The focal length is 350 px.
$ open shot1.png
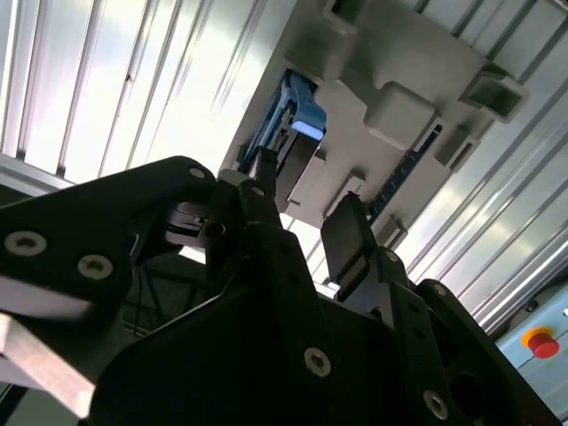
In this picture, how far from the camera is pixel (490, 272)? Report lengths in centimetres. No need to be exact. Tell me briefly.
Somewhere near 43 cm.
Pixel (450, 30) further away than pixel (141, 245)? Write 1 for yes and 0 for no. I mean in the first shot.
1
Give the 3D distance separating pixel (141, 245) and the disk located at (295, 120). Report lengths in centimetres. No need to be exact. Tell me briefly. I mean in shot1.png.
It's about 11 cm.
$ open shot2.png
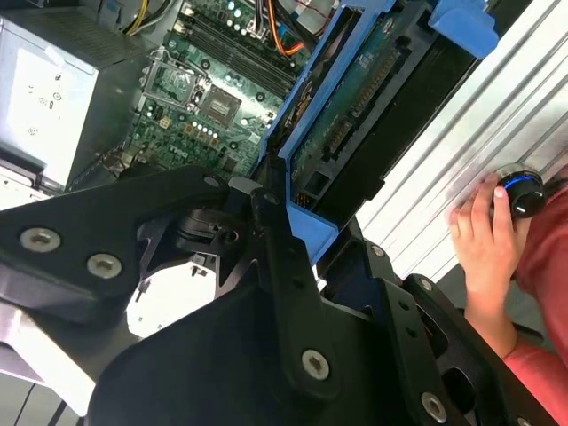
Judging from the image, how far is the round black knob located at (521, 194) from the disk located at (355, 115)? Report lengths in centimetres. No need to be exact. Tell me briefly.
Roughly 45 cm.
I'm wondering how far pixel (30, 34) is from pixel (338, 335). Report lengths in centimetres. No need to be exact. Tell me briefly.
roughly 34 cm
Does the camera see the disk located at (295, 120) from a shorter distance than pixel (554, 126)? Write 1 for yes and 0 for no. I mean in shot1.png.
1
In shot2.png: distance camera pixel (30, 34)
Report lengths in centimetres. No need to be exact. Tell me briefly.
Approximately 28 cm.
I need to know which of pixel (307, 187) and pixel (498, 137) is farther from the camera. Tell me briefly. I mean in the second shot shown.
I'd go with pixel (498, 137).
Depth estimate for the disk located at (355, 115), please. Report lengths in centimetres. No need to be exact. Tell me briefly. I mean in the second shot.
Somewhere near 12 cm.
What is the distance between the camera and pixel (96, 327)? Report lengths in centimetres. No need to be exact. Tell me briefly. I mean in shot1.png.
6 cm from the camera.
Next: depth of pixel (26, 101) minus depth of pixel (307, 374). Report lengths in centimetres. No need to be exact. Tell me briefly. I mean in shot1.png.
Something like 27 cm.
